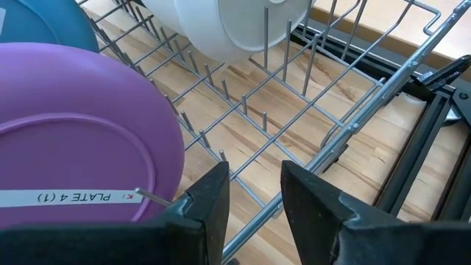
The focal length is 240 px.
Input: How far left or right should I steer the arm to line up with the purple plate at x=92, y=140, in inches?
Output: Left 4.1 inches
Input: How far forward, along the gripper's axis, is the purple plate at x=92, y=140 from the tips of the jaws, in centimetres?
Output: Approximately 4.6 centimetres
